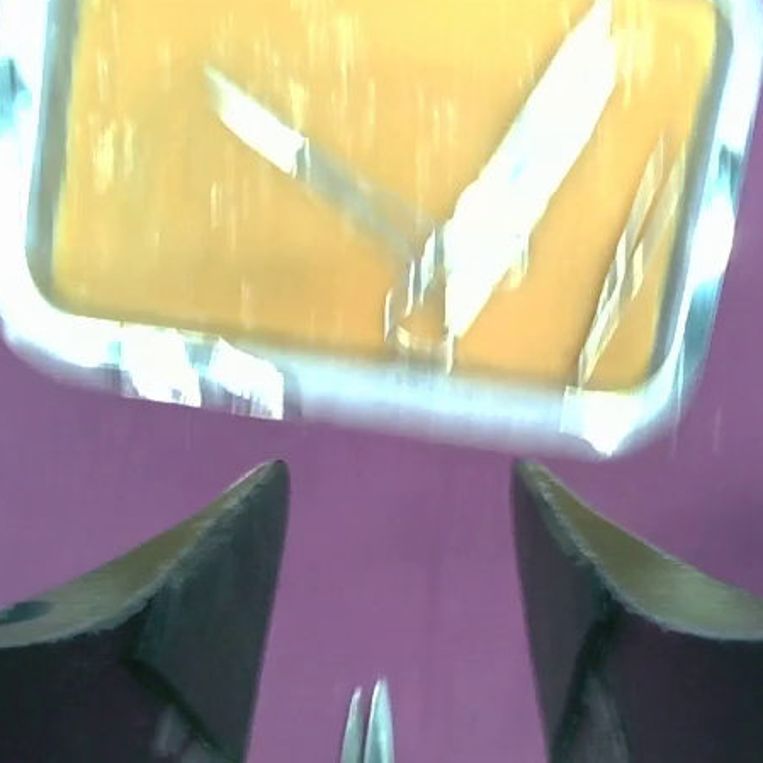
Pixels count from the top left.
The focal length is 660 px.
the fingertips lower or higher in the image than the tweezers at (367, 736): higher
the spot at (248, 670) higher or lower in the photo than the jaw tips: lower
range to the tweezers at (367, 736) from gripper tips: 17.9 centimeters
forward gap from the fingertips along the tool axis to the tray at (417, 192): 12.8 centimeters
